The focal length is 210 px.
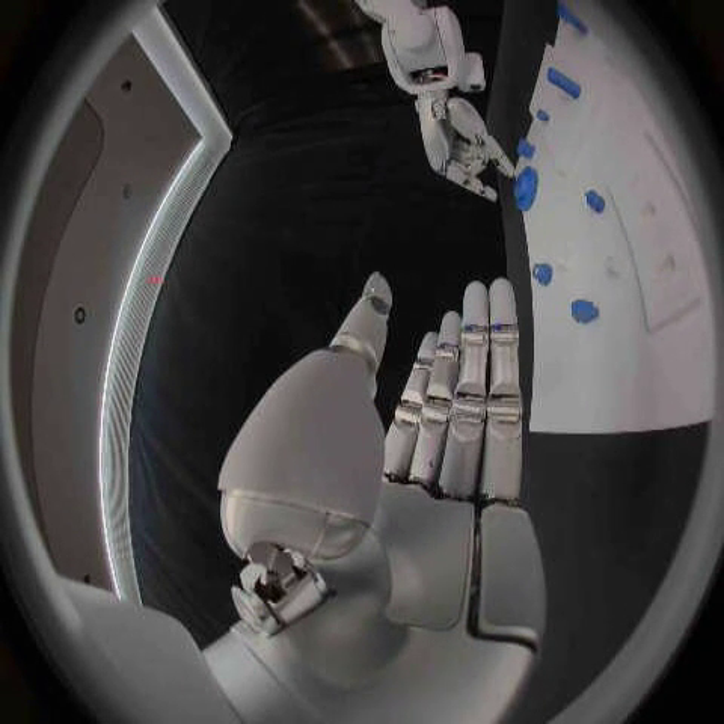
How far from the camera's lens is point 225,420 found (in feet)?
2.116

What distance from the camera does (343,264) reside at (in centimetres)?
73.9

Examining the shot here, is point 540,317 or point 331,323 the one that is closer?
point 540,317

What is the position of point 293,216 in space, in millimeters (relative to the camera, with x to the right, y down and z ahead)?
(-330, -533, 814)

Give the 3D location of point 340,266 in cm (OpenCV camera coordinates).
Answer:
(-9.7, -29.1, 73.8)

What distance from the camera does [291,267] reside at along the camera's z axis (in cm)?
75.6

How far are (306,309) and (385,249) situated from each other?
13.41 inches

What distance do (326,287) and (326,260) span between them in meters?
0.100

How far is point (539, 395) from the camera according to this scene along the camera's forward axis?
0.676 feet

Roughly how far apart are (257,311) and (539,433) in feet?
2.813

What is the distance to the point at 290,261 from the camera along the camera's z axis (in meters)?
0.763

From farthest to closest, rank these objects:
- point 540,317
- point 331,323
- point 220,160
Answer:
1. point 220,160
2. point 331,323
3. point 540,317

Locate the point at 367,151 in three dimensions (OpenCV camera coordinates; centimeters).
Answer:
(0.5, -87.9, 85.9)

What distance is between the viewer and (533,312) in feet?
0.769

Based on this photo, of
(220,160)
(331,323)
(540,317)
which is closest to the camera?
(540,317)

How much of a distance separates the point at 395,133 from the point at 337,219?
59.3 centimetres

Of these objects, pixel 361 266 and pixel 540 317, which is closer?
pixel 540 317

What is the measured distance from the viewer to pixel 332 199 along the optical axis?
81.4cm

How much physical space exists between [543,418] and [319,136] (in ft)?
4.756

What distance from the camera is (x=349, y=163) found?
0.855 metres

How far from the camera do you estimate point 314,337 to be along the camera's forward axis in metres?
0.688

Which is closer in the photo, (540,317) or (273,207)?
(540,317)

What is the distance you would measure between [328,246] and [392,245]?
0.254 metres
